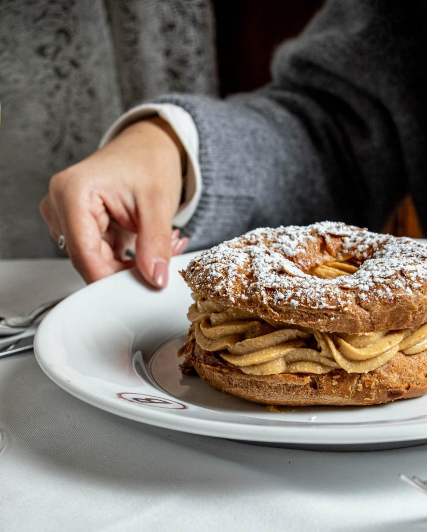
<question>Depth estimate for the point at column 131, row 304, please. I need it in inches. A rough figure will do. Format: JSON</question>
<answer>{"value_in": 21}</answer>
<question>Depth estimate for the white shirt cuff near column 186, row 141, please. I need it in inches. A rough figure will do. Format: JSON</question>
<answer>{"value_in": 27}</answer>
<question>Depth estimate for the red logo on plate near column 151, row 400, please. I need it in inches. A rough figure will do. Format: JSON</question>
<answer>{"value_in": 16}</answer>
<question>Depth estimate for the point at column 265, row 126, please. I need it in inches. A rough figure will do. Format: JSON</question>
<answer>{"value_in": 32}</answer>
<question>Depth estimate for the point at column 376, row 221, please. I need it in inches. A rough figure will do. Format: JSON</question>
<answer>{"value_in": 33}</answer>
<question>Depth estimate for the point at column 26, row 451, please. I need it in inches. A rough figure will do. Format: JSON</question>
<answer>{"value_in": 16}</answer>
